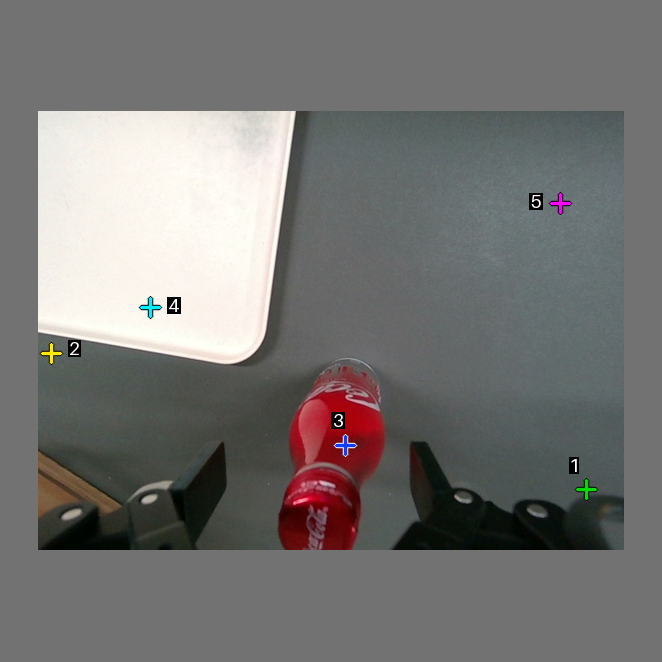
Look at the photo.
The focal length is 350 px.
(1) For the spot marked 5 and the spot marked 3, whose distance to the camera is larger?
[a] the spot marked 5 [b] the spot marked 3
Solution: [a]
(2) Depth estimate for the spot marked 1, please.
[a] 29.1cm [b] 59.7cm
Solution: [a]
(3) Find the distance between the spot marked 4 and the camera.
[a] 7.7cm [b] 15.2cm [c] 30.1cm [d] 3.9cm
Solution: [c]
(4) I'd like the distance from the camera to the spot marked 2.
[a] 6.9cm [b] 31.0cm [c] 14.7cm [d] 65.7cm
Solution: [b]
